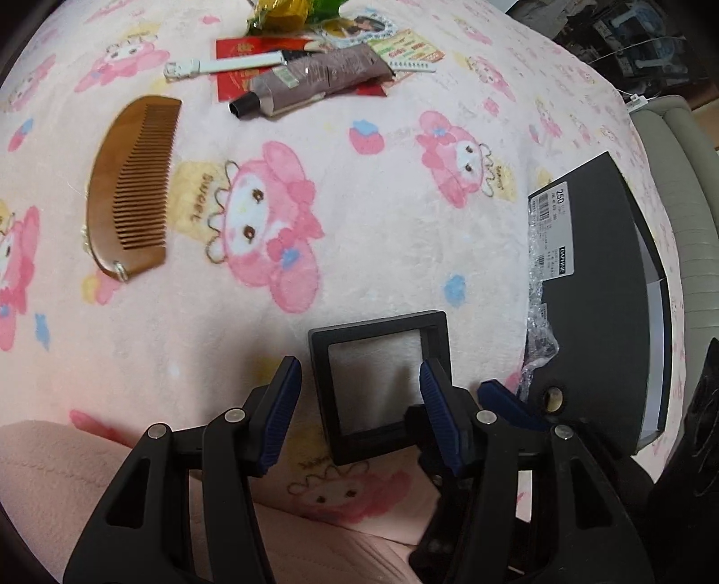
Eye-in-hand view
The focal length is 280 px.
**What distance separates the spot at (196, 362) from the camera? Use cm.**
11.0 cm

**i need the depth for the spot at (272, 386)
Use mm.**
93 mm

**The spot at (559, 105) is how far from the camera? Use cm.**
34.5 cm

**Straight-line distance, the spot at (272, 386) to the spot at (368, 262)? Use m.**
0.083 m

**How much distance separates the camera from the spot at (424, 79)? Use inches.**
7.6 in

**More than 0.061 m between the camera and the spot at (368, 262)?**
yes

